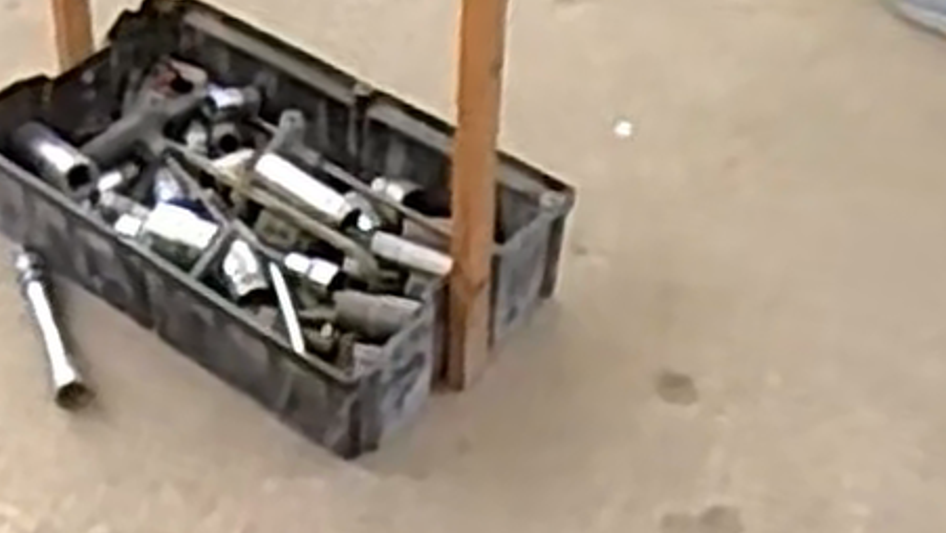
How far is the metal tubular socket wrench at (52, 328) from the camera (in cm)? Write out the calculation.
Edges: (20, 248), (76, 407)
Real span parallel to the image plane ≈ 10.7 cm
Apparent span = √((76 − 20)² + (407 − 248)²) = 169 px
Focal length ≈ 1640 px
Depth = focal length × real span / apparent span = 1640 × 10.7 / 169 = 103.8 cm
